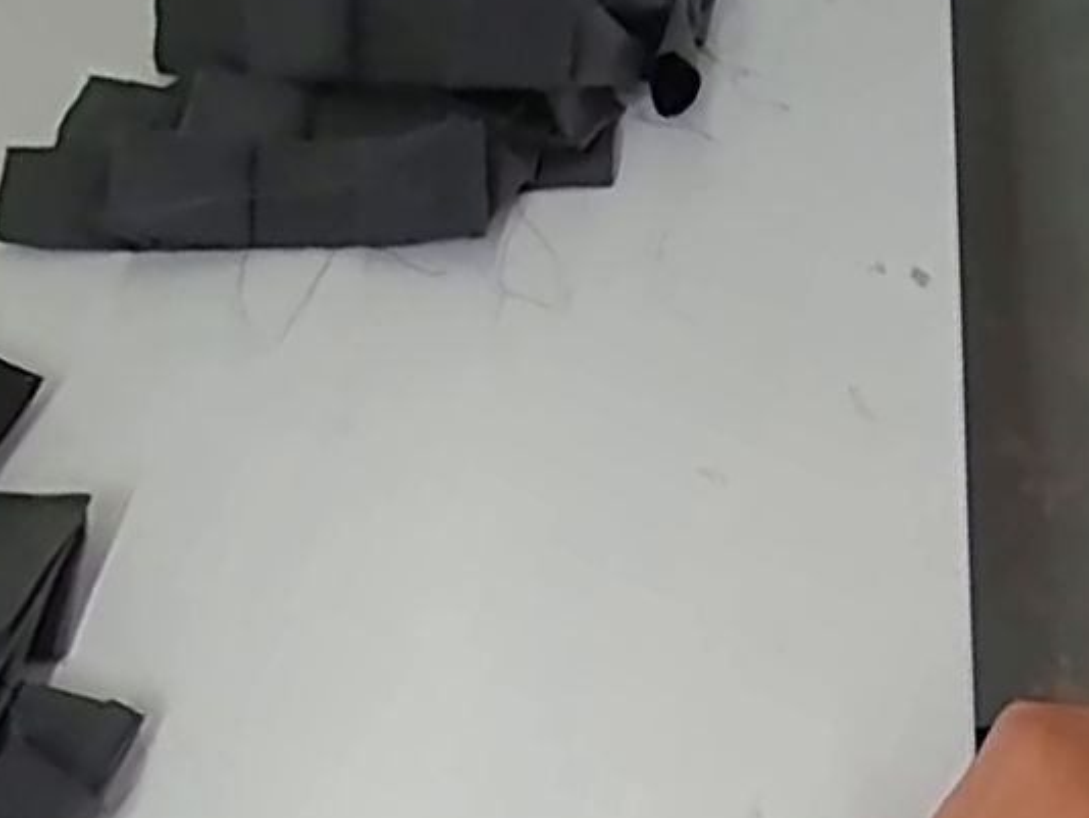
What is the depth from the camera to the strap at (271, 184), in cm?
51.1
